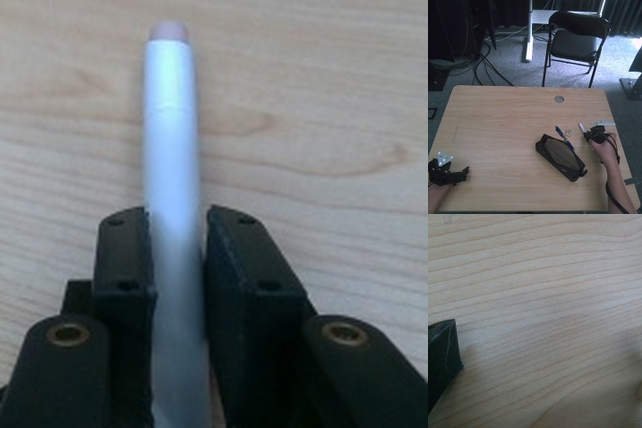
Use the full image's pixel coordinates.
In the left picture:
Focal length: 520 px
Could you check which is nearer to the camera, point (287, 49) or the white pen-like stick at (174, 145)?
The white pen-like stick at (174, 145).
Given point (344, 275) and point (116, 333), return the one closer to the camera.
Point (116, 333).
How far is point (116, 333) from point (77, 232)?
Around 52 mm.
Tell me how far it is between point (318, 265) and the white pen-like stick at (174, 145).
Around 45 mm.
From the camera's point of view, which is nearer: point (193, 205) or point (318, 265)?
Point (193, 205).
